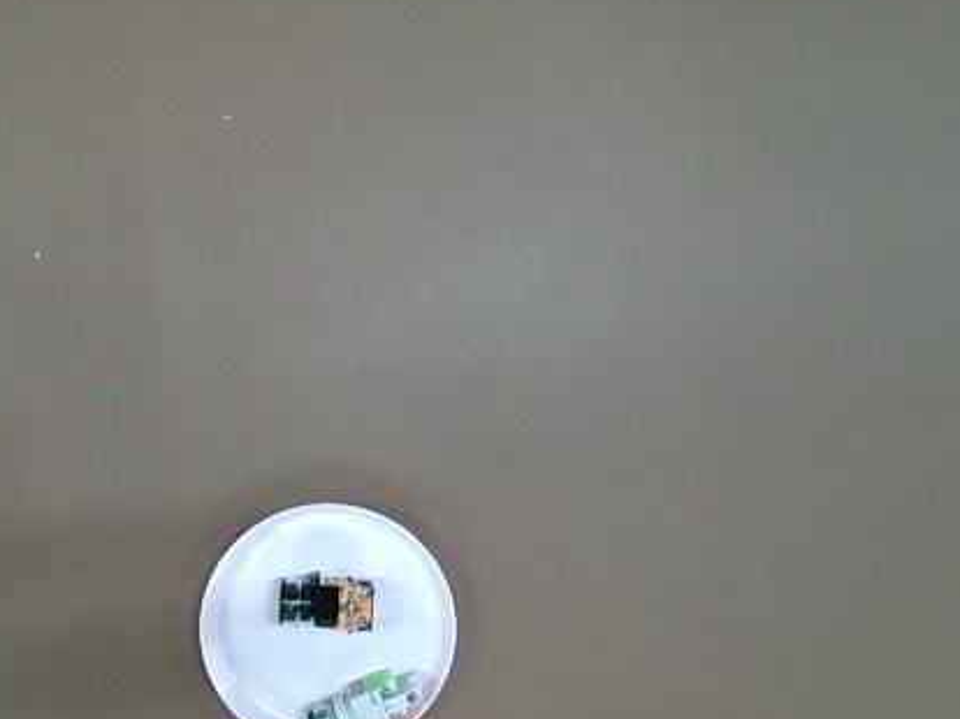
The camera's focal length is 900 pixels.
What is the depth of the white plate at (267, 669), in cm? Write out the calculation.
Real size ≈ 18.5 cm
Opposite edges: (200, 628), (455, 628)
Apparent size = 455 - 200 = 255 px
Depth = focal length * real size / apparent size = 900 * 18.5 / 255 = 65.3 cm
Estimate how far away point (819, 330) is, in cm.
64.4
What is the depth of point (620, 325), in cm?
64.4
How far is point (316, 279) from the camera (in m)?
0.64
